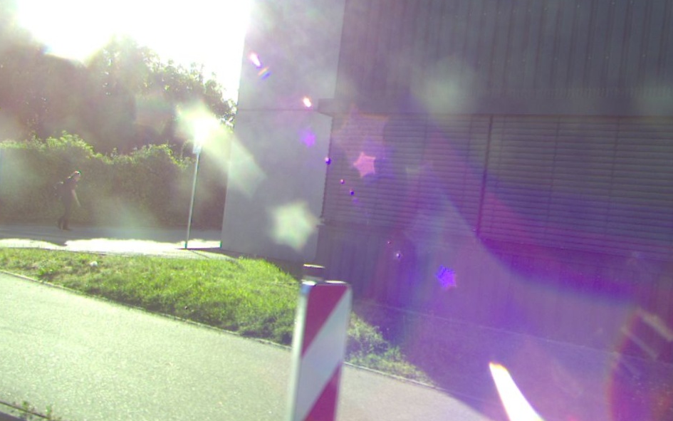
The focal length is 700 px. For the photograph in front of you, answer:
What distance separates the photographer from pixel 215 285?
970cm

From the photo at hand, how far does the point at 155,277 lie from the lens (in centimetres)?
1019

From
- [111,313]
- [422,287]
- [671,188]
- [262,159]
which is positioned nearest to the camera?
[671,188]

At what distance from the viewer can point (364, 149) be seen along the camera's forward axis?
10.00 meters

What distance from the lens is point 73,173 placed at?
975 inches

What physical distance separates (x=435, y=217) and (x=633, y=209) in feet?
8.34

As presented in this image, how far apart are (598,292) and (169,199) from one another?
2323 centimetres

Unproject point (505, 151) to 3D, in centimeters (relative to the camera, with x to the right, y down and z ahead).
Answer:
(211, -70, 866)

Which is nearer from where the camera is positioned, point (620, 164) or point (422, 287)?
point (620, 164)

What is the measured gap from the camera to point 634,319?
763cm

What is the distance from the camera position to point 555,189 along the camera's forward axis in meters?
8.21

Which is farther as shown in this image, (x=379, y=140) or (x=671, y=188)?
(x=379, y=140)

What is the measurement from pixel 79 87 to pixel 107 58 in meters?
12.4

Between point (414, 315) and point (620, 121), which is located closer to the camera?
point (620, 121)

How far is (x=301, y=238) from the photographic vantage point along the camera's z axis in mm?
16655

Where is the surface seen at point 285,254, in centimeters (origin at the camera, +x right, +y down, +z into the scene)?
(-118, 102, 1689)

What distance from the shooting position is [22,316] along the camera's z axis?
25.6ft

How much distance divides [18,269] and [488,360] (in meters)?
7.91

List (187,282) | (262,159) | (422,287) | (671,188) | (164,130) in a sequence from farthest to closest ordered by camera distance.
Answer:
1. (164,130)
2. (262,159)
3. (187,282)
4. (422,287)
5. (671,188)

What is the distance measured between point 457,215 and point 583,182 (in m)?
1.67

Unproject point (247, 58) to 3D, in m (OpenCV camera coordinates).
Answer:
(-2.26, -3.74, 18.25)

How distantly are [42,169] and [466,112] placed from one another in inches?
744

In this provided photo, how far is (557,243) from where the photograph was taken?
8092mm
